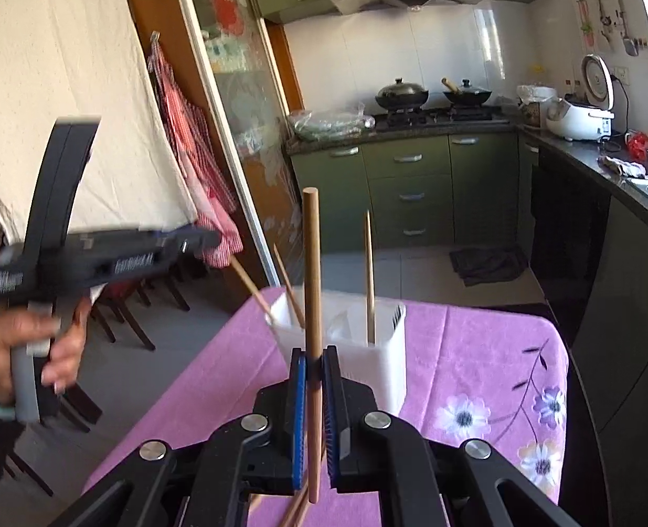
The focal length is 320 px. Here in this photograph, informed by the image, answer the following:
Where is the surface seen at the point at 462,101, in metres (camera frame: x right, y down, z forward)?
(0.785, -0.920, 1.540)

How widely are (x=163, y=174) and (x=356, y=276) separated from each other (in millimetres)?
1210

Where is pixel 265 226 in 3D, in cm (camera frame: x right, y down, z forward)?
(-26.7, -17.1, 145.9)

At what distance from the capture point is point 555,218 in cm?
108.1

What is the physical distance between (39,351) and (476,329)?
0.53m

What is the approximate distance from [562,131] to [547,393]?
1.24 m

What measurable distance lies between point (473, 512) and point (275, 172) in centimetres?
165.0

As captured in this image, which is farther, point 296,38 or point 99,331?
point 99,331

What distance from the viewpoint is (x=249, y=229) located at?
4.414ft

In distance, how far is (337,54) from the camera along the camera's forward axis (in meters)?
1.81

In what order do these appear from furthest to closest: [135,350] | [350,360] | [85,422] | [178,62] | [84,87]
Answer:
[135,350] → [85,422] → [178,62] → [84,87] → [350,360]

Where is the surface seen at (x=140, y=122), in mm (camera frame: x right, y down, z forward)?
(-735, -590, 1073)

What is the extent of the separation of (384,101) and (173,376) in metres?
1.89

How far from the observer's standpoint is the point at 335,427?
78mm

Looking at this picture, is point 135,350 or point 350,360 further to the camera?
point 135,350

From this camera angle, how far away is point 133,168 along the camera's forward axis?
3.515ft

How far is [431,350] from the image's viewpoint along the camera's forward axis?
445 millimetres

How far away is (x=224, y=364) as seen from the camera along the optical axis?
511 mm

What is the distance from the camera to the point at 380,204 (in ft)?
5.89

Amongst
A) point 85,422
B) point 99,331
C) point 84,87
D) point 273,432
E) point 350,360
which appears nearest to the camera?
point 273,432

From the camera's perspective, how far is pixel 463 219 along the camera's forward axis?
173.8cm

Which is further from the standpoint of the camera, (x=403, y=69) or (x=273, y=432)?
(x=403, y=69)

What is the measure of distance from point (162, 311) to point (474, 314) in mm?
2093
